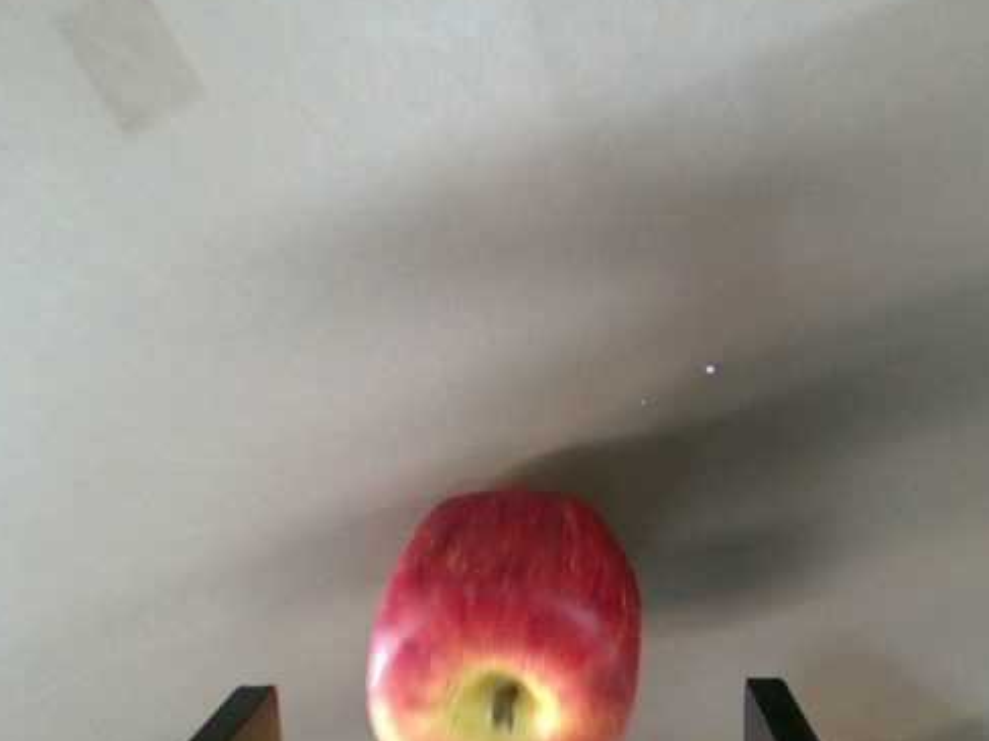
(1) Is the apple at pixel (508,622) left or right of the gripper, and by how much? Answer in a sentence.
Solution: I'd say 0.2 centimeters left.
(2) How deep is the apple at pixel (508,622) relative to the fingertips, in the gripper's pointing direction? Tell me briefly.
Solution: About 0.6 centimeters.
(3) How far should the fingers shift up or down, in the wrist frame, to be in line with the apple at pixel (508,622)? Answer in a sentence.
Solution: Offset is 1.5 centimeters up.
